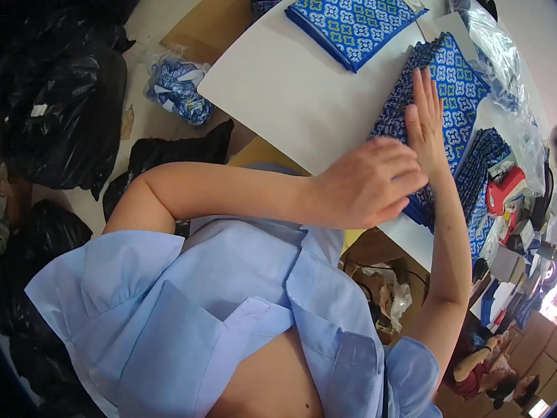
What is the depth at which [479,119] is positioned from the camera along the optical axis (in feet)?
1.03

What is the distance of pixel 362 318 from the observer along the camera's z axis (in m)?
0.19

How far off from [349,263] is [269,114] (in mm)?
649

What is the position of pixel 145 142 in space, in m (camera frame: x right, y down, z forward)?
(-0.575, -0.275, 0.756)

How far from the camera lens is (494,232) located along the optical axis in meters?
0.41

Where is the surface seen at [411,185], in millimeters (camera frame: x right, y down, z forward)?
(130, -22, 180)

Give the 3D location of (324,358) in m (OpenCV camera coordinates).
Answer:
(0.034, 0.118, 0.136)

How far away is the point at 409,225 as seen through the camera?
0.36 meters

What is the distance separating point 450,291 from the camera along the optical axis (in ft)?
0.71

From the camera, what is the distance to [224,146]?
2.638 feet

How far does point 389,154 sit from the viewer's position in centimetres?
19.0

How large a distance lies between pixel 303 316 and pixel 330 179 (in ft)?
0.43

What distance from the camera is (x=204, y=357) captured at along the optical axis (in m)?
0.09

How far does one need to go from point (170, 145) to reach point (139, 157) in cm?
16.4

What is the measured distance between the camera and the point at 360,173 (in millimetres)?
189

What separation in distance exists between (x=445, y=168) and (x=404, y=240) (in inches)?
7.21

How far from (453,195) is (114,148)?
1404mm
